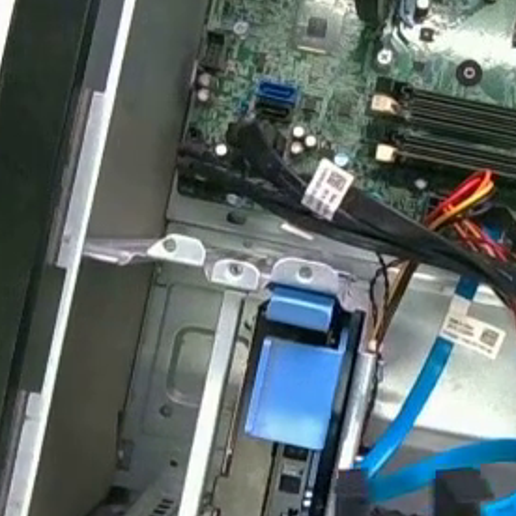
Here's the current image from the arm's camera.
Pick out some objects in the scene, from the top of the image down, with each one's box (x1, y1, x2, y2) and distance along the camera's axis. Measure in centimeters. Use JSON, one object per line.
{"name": "blue flat cable", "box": [357, 279, 477, 477], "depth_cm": 28.2}
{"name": "blue plastic latch", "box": [265, 286, 335, 333], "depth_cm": 18.9}
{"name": "blue plastic latch", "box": [245, 335, 348, 451], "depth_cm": 19.3}

